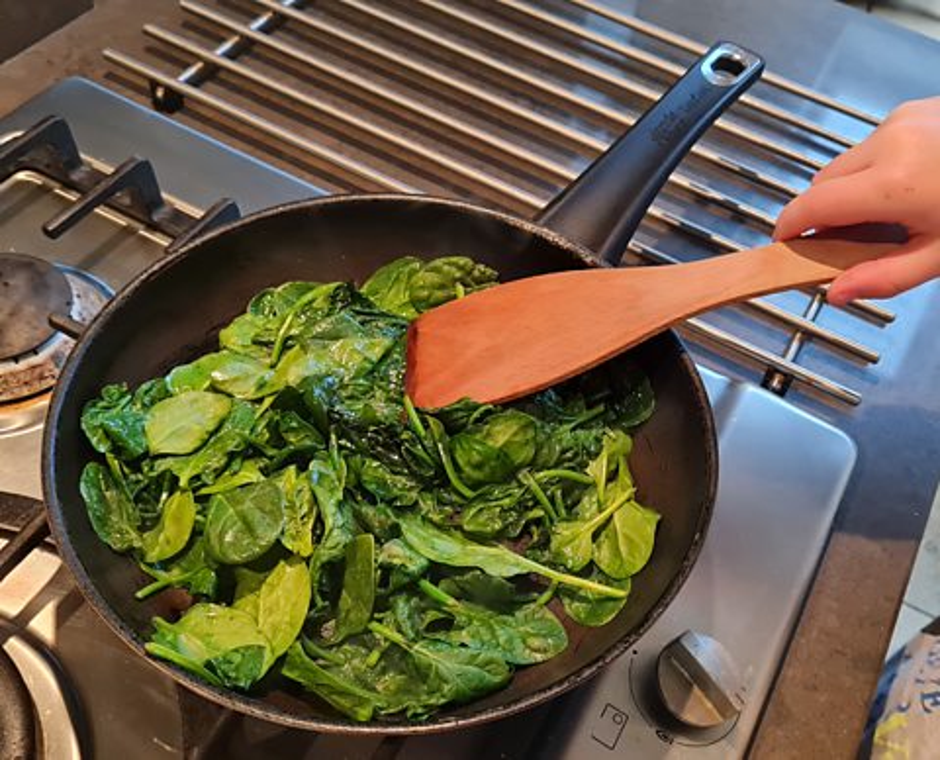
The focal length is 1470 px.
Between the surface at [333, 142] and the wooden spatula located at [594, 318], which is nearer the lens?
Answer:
The wooden spatula located at [594, 318].
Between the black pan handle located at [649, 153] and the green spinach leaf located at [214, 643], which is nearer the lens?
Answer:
The green spinach leaf.
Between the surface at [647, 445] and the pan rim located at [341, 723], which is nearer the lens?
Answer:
The pan rim located at [341, 723].
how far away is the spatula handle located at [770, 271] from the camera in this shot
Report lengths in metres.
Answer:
0.637 m.
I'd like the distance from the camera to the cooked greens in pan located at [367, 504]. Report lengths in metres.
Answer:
0.655 m.
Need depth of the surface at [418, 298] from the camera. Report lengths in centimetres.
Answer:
70.6 cm.
